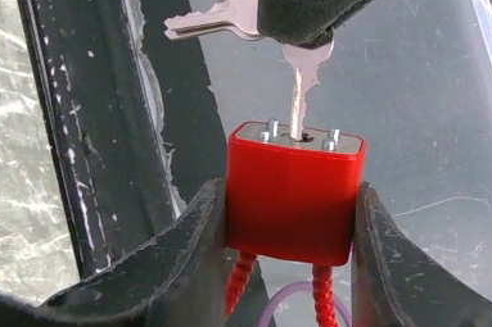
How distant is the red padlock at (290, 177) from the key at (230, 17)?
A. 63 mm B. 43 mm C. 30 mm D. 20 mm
B. 43 mm
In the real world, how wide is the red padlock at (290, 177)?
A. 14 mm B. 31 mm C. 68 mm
B. 31 mm
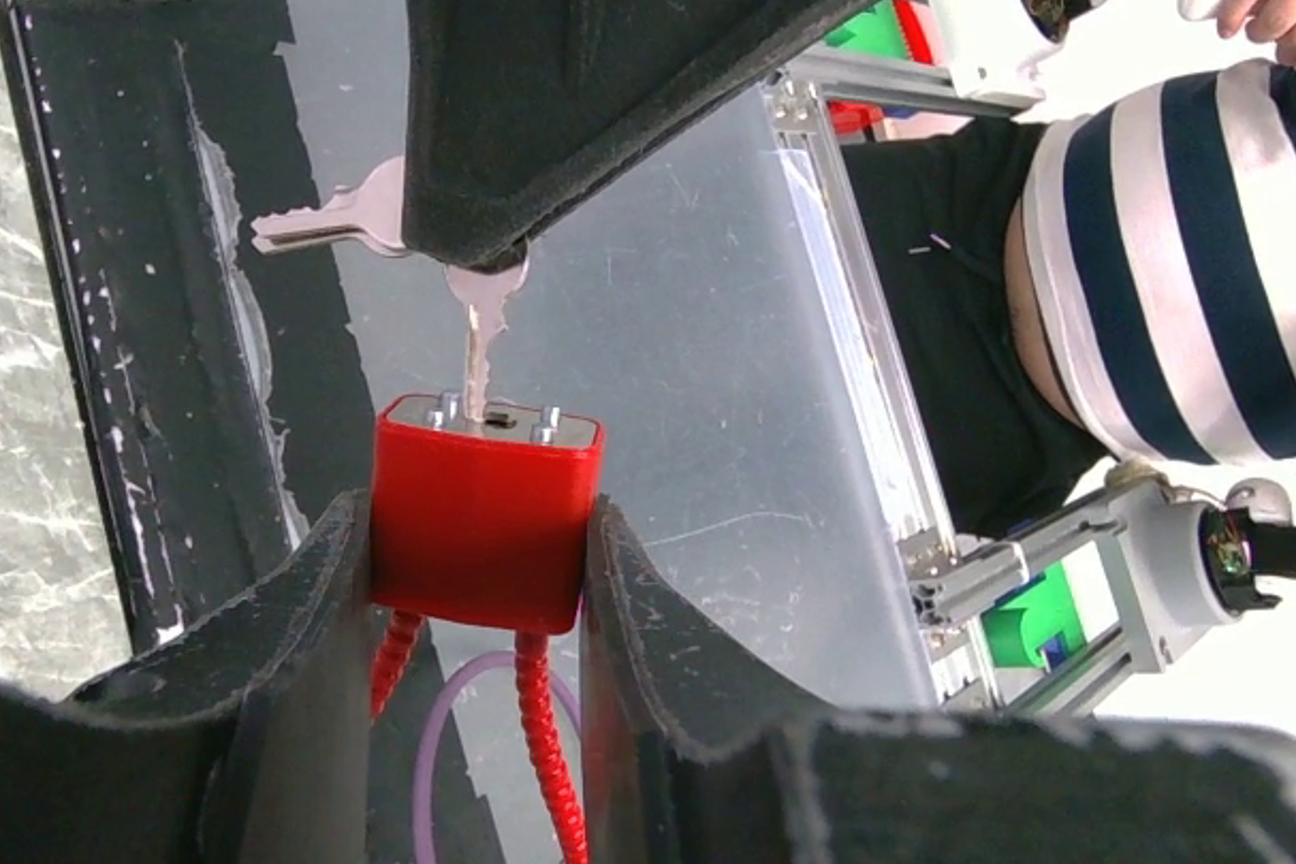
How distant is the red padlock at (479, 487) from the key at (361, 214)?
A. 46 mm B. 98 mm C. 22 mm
A. 46 mm
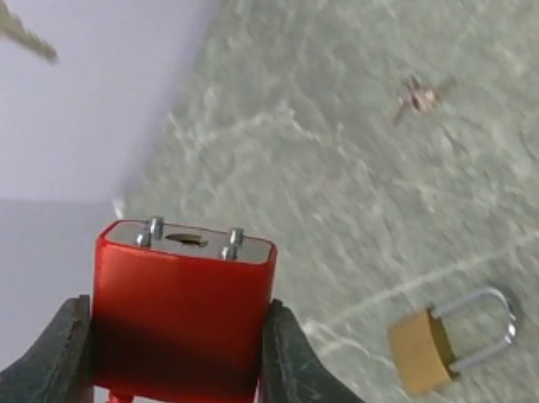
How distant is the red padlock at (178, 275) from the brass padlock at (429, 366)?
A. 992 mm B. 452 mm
B. 452 mm
